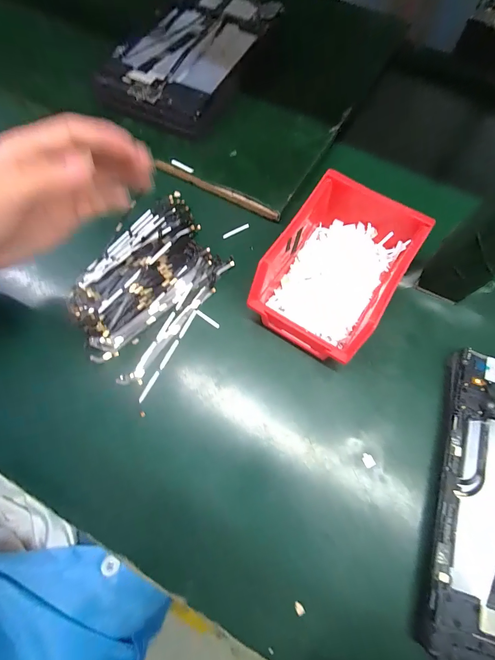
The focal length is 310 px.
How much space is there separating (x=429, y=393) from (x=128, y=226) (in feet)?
1.18

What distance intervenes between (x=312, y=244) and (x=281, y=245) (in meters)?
0.06

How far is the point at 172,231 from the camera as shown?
349 millimetres

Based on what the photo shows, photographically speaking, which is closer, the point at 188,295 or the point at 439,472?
the point at 439,472

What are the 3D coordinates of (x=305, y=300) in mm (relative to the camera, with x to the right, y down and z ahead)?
(56, -28, 298)

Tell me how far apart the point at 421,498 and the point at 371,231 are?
0.799ft

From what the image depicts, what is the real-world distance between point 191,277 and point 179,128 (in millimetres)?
185

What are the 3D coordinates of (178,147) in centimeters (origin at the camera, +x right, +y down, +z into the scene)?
(-8.0, -21.5, 38.1)

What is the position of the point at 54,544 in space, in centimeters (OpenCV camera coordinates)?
(-21.8, 24.4, 34.8)

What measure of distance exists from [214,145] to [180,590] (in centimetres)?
44.8

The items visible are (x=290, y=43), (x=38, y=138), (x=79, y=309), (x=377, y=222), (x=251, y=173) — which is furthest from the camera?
(x=290, y=43)

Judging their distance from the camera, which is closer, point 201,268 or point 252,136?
point 201,268

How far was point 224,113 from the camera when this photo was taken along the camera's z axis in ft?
1.28

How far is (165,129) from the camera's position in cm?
38.5

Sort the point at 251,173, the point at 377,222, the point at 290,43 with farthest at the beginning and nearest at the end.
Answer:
the point at 290,43
the point at 251,173
the point at 377,222

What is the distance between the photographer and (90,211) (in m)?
0.26

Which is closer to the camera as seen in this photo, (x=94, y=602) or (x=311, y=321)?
(x=311, y=321)

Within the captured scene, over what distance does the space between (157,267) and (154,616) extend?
0.46 meters

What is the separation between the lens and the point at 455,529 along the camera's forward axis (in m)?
0.23

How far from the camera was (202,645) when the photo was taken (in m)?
0.73

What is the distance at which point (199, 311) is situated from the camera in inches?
12.65

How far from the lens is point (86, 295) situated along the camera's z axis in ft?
1.08

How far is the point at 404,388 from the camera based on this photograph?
28.0 cm
